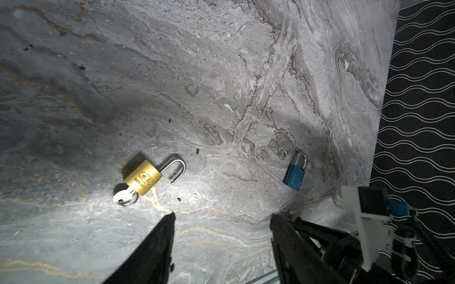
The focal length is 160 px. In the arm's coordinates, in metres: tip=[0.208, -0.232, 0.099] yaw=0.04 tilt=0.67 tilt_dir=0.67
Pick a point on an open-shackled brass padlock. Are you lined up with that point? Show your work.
Open-shackled brass padlock: pixel (146, 175)
Going straight down, the gripper lands at: (177, 179)
Offset right in the picture ~ -0.030 m
Offset up in the picture ~ 0.010 m
Picture right, in the arm's axes = (cos(yaw), sin(yaw)) = (cos(0.04), sin(0.04)) = (0.999, 0.040)
Picture up, in the arm's axes = (-sin(yaw), cos(yaw)) = (-0.040, 0.999)
Move = offset right * picture right + offset up * picture up = -0.030 * (0.999, 0.040) + 0.010 * (-0.040, 0.999) = (-0.030, 0.009) m
New position = tip + move = (0.208, -0.232) + (-0.030, 0.009) = (0.178, -0.223) m
Length of the move = sqrt((-0.030)**2 + 0.009**2) = 0.031 m
Lined up (within 0.02 m)? 0.031 >= 0.02, so no
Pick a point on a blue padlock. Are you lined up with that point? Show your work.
Blue padlock: pixel (294, 175)
Going straight down, the gripper lands at: (177, 179)
Offset right in the picture ~ 0.192 m
Offset up in the picture ~ -0.031 m, ignoring height (the point only appears above the landing spot because of the viewpoint)
Picture right, in the arm's axes = (cos(yaw), sin(yaw)) = (cos(0.04), sin(0.04)) = (0.999, 0.040)
Picture up, in the arm's axes = (-sin(yaw), cos(yaw)) = (-0.040, 0.999)
Move = offset right * picture right + offset up * picture up = 0.192 * (0.999, 0.040) + (-0.031) * (-0.040, 0.999) = (0.193, -0.023) m
New position = tip + move = (0.208, -0.232) + (0.193, -0.023) = (0.401, -0.255) m
Length of the move = sqrt(0.193**2 + (-0.023)**2) = 0.194 m
Lined up (within 0.02 m)? 0.194 >= 0.02, so no
